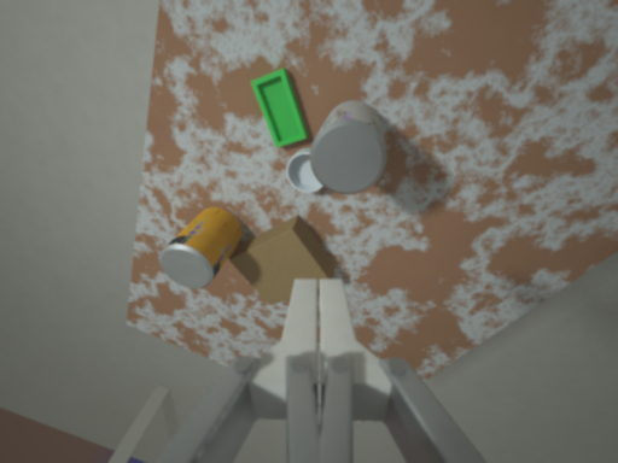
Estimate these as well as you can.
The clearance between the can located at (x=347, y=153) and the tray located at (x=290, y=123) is 2 cm.
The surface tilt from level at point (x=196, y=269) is 0 degrees.
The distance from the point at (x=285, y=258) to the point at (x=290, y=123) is 19 cm.
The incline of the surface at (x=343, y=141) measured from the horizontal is 0 degrees.
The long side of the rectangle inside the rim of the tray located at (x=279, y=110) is 7 cm.
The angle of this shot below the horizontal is 56 degrees.
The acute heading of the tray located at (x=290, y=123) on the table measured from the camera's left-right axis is 71 degrees.
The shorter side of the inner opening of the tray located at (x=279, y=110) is 3 cm.
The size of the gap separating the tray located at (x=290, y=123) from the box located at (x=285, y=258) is 10 cm.
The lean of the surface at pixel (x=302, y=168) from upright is 90 degrees.
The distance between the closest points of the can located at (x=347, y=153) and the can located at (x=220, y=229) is 18 cm.
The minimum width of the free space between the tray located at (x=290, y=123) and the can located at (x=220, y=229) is 13 cm.
